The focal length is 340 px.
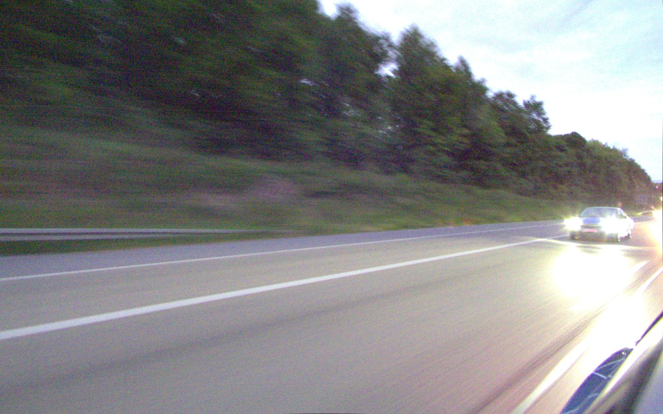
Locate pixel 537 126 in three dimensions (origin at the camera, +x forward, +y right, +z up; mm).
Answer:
(56632, 34827, 12200)

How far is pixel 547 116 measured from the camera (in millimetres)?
56397

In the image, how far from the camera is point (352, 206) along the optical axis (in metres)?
20.2

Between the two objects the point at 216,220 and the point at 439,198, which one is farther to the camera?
the point at 439,198

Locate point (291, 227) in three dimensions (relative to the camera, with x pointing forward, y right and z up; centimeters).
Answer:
(1513, -157, -104)

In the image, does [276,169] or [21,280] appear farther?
[276,169]

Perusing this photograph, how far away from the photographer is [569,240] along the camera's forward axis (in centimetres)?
1398

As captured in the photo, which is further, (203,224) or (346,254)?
(203,224)

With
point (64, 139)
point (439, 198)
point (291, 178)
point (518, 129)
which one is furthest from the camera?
point (518, 129)

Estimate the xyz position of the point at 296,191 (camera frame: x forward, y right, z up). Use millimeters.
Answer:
(18698, -1675, 575)

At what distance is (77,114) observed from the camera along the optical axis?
17.3 m

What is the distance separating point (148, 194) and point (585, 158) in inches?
3126

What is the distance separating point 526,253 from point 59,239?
1386 cm

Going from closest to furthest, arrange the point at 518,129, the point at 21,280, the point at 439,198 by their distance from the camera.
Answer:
1. the point at 21,280
2. the point at 439,198
3. the point at 518,129

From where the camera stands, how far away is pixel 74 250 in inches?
378

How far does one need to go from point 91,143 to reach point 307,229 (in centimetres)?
973

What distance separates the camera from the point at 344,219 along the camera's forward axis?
60.5 ft

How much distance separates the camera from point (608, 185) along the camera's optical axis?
71984mm

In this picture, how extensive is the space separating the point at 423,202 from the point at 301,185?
10188 mm

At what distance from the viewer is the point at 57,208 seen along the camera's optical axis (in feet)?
37.2

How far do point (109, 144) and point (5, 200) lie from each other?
4.81 metres

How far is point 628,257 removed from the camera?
380 inches

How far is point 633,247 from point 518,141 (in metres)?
45.8
